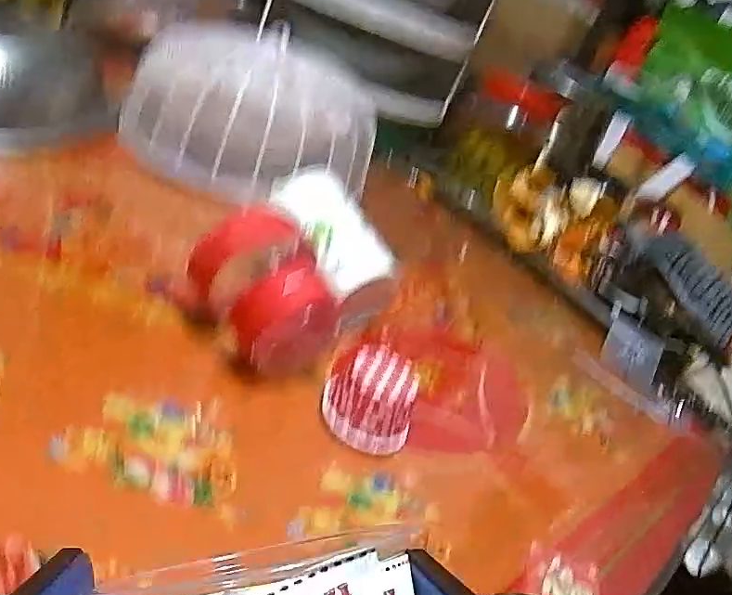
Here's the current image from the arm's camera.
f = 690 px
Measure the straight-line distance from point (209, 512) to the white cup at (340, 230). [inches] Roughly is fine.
7 inches.
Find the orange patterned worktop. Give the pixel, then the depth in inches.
(75, 397), 11 inches
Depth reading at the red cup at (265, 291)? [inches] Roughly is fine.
13 inches.
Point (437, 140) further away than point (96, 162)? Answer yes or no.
Yes.
